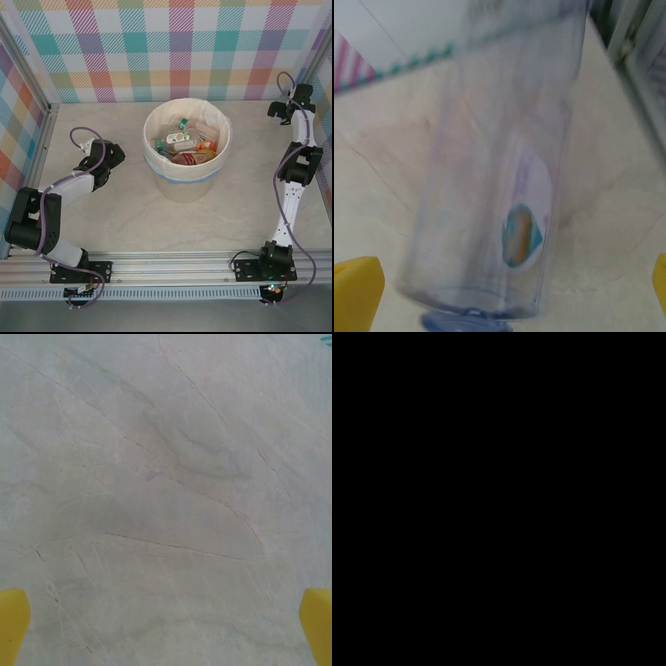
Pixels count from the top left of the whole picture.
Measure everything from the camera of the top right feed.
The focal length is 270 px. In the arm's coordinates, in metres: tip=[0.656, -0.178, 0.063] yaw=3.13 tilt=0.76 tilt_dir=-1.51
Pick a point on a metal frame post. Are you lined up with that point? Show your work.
Metal frame post: pixel (641, 63)
Going straight down, the gripper lands at: (521, 264)
Error right in the picture ≈ 0.082 m
Error up in the picture ≈ 0.127 m
Picture right, in the arm's axes = (cos(yaw), sin(yaw)) = (cos(3.13), sin(3.13)) = (-1.000, 0.012)
Picture up, in the arm's axes = (-sin(yaw), cos(yaw)) = (-0.012, -1.000)
Move = error right × picture right + error up × picture up = 0.082 × (-1.000, 0.012) + 0.127 × (-0.012, -1.000) = (-0.084, -0.126) m
New position = tip + move = (0.656, -0.178) + (-0.084, -0.126) = (0.572, -0.304) m
Distance to move = √((-0.084)² + (-0.126)²) = 0.151 m
Lined up (within 0.02 m)? 0.151 ≥ 0.02, so no
